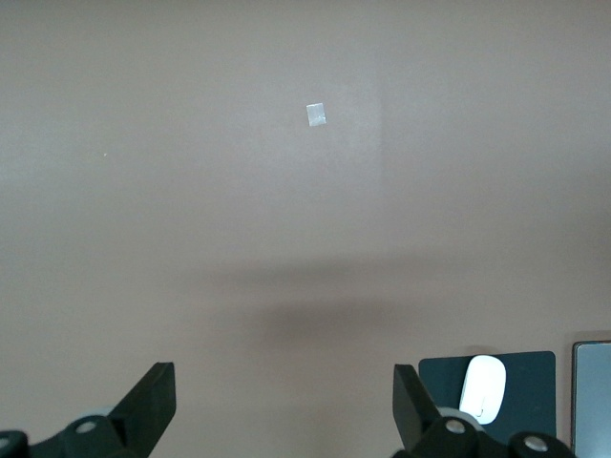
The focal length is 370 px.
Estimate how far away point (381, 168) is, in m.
0.535
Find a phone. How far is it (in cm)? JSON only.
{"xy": [590, 441], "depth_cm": 56.4}
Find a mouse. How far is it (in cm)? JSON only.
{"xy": [482, 395], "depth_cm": 55.1}
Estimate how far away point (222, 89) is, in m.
0.532
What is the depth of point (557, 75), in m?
0.503
